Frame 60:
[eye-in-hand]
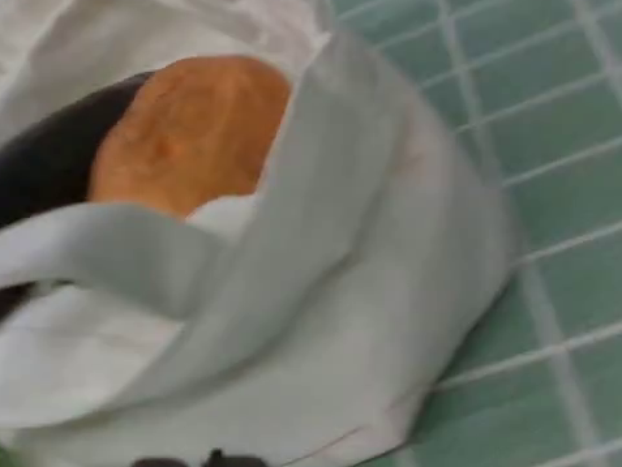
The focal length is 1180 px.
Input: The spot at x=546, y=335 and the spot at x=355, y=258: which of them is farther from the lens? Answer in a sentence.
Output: The spot at x=546, y=335 sits farther back.
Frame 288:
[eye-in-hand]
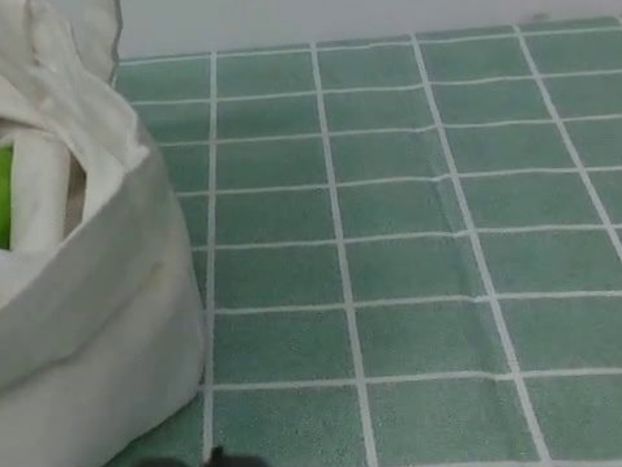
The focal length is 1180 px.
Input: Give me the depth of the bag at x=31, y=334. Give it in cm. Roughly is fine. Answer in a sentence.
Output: I'd estimate 29 centimeters.
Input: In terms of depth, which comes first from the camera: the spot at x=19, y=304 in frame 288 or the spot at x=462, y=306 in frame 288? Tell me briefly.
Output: The spot at x=19, y=304 in frame 288, it seems.
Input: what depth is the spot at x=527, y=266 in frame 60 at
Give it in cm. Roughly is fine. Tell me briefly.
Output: Approximately 40 centimeters.
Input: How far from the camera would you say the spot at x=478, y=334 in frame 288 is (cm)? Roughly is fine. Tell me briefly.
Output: Roughly 42 centimeters.
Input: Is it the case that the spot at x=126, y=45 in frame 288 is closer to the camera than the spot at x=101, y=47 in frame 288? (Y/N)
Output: N.
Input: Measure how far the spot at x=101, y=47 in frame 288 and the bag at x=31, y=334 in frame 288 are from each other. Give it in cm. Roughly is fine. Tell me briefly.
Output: Roughly 19 centimeters.
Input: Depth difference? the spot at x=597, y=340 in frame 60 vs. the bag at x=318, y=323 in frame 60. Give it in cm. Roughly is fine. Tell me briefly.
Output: 5 centimeters farther.
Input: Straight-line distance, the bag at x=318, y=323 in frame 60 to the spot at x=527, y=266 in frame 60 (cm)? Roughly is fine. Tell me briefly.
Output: About 11 centimeters.
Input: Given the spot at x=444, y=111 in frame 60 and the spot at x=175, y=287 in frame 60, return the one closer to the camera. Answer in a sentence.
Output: I'd say the spot at x=175, y=287 in frame 60.
